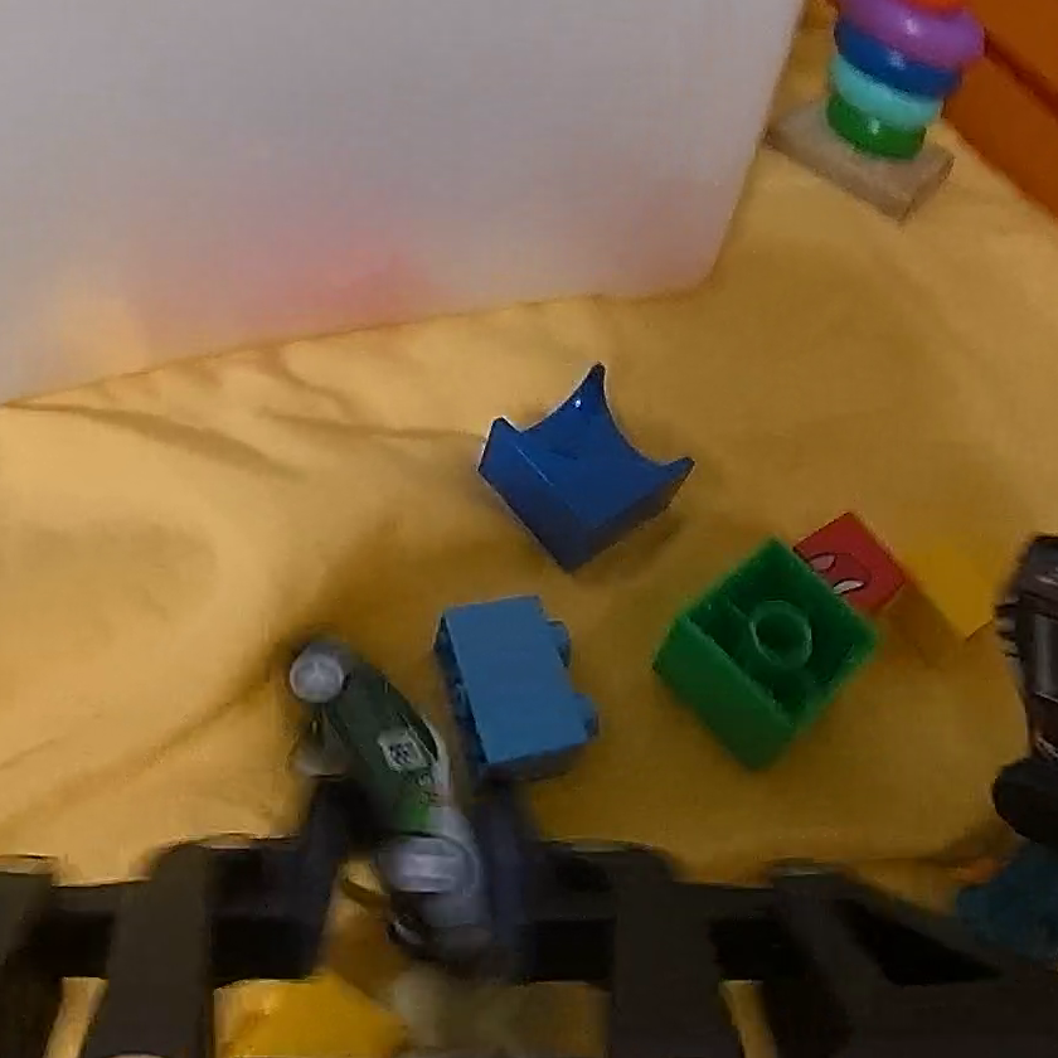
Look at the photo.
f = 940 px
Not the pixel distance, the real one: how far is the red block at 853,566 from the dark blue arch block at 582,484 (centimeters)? approx. 5.9 cm
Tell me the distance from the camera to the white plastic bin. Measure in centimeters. approx. 15.6 cm
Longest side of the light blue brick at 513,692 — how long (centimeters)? approx. 3.4 cm
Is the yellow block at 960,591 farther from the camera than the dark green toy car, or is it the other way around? the yellow block
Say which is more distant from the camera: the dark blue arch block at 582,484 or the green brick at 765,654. the dark blue arch block
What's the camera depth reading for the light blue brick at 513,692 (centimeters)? approx. 16.7 cm
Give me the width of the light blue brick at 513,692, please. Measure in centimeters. approx. 2.3 cm
